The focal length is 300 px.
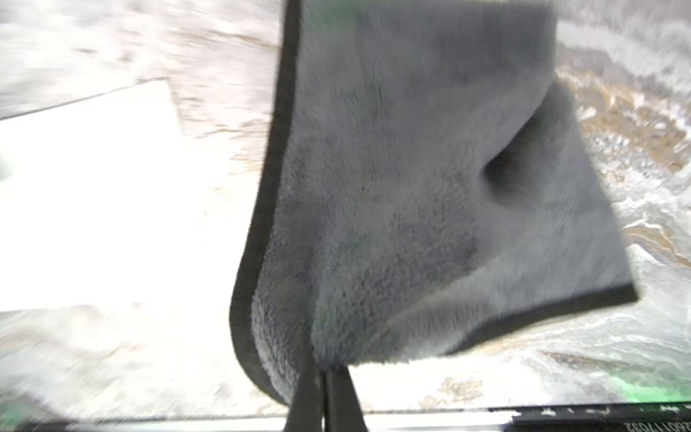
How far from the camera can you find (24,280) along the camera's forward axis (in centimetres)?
25.8

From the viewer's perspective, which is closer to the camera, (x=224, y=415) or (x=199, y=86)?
(x=199, y=86)

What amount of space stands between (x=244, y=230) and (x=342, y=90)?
119 mm

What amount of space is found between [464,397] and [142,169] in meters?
0.29

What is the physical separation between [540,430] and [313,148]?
0.26 meters

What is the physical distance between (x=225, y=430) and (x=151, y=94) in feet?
0.92

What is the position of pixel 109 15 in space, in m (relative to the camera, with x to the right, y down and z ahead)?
(-0.158, -0.126, 0.185)

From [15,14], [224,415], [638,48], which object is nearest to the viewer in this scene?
[638,48]

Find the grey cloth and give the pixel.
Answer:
(422, 187)

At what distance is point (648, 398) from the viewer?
223 mm

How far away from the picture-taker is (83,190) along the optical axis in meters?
0.22

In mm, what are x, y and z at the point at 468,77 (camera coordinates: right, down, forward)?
(69, -73, 167)

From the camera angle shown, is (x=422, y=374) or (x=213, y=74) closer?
(x=213, y=74)

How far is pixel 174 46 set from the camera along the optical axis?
0.612 ft

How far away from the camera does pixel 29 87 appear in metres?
0.21

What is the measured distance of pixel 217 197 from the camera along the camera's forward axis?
0.704ft

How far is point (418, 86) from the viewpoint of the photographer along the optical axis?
6.67 inches

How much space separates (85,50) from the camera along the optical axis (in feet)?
0.63
